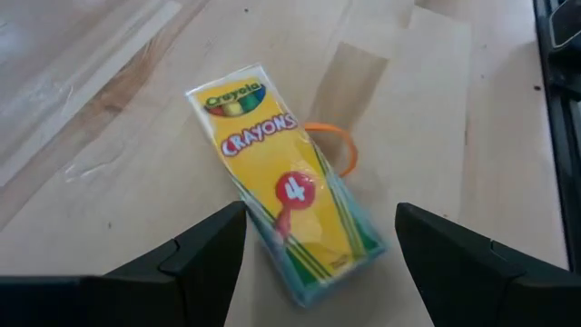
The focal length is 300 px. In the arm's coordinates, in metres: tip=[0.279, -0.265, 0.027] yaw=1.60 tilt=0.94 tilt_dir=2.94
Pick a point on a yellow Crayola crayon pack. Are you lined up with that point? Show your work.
Yellow Crayola crayon pack: at (321, 239)
Spot straight below the gripper: (319, 216)
Gap right in the image ≈ 0.001 m
Gap up in the image ≈ -0.008 m
Image right, in the arm's axes = (cos(yaw), sin(yaw)) = (cos(1.60), sin(1.60)) = (-0.029, 1.000)
Image up, in the arm's axes = (-sin(yaw), cos(yaw)) = (-1.000, -0.029)
Move = gap right * image right + gap up * image up = 0.001 * (-0.029, 1.000) + (-0.008) * (-1.000, -0.029) = (0.008, 0.001) m
Target = tip + move = (0.279, -0.265) + (0.008, 0.001) = (0.287, -0.264) m
Length of the move = sqrt(0.008^2 + 0.001^2) = 0.008 m
Lined up (within 0.02 m)? 0.008 < 0.02, so yes
